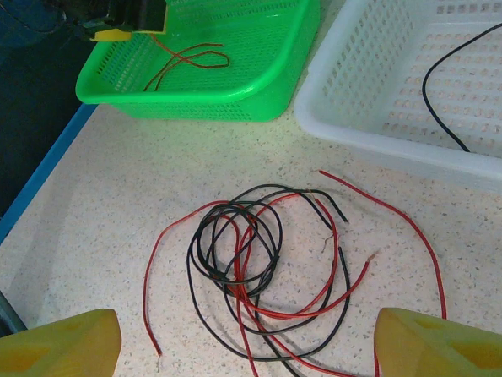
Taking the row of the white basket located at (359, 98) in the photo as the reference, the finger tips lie below it.
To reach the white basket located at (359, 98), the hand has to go right.
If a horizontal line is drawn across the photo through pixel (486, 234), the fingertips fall below it.
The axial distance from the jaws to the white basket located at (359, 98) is 0.279 m.
